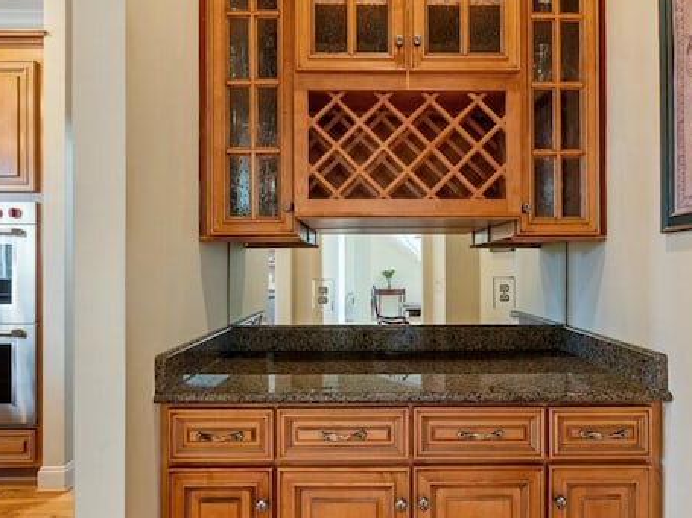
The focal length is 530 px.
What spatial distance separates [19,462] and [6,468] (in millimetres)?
93

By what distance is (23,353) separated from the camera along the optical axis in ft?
10.3

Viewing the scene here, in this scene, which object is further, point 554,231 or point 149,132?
point 554,231

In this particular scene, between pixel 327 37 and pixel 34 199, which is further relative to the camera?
pixel 34 199

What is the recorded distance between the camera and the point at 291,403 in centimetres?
165

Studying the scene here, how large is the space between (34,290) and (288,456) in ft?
7.40

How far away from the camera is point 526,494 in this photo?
1605 millimetres

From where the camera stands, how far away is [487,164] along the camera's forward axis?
1.99m

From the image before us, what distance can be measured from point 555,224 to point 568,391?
2.07 ft

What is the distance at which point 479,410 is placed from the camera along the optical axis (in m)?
1.63

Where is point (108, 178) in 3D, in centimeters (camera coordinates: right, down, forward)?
(-62, -21, 144)

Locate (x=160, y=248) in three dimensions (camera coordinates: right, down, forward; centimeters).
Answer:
(-57, -3, 166)

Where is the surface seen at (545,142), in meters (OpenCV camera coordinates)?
(0.75, -0.44, 1.96)

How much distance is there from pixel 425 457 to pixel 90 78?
1437 millimetres

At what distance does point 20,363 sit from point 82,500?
82.0 inches

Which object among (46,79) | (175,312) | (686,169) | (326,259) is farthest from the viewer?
(46,79)

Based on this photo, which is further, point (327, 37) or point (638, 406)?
point (327, 37)

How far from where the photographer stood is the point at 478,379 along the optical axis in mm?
1823

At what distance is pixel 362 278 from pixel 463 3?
1176 millimetres

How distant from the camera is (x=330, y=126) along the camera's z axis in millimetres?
2032

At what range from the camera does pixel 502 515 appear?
63.3 inches

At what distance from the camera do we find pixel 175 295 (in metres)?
1.78

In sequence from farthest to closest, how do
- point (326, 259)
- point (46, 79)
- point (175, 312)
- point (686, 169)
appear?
point (46, 79), point (326, 259), point (175, 312), point (686, 169)
